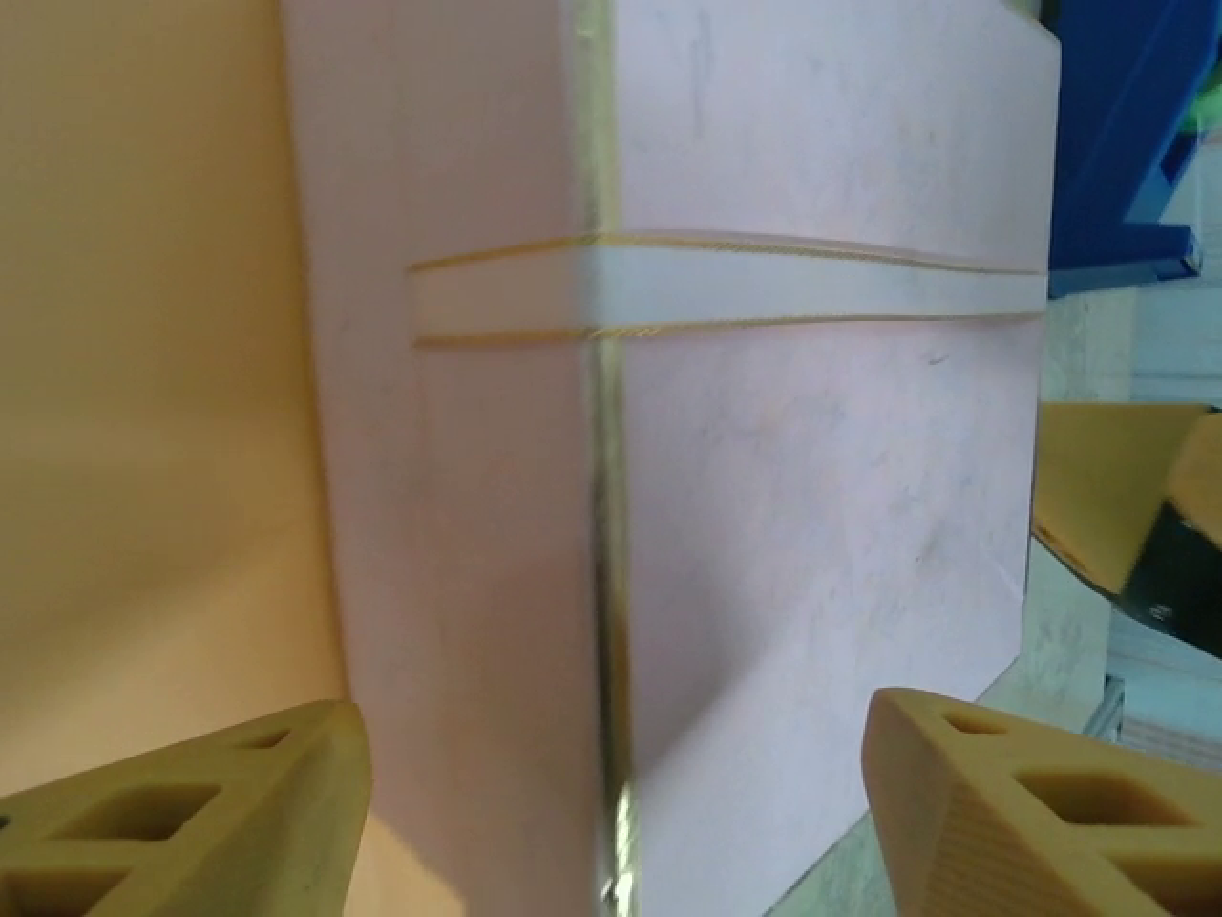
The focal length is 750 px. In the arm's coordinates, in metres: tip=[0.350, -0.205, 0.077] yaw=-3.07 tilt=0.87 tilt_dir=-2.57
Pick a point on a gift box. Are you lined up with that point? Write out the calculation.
Gift box: at (680, 276)
Spot straight below the gripper: (609, 725)
Error right in the picture ≈ 0.001 m
Error up in the picture ≈ 0.055 m
Picture right, in the arm's axes = (cos(yaw), sin(yaw)) = (cos(-3.07), sin(-3.07)) = (-0.997, -0.072)
Picture up, in the arm's axes = (-sin(yaw), cos(yaw)) = (0.072, -0.997)
Move = error right · picture right + error up · picture up = 0.001 · (-0.997, -0.072) + 0.055 · (0.072, -0.997) = (0.003, -0.055) m
Target = tip + move = (0.350, -0.205) + (0.003, -0.055) = (0.353, -0.260) m
Length of the move = √(0.003² + (-0.055)²) = 0.055 m
Lined up (within 0.02 m)? 0.055 ≥ 0.02, so no
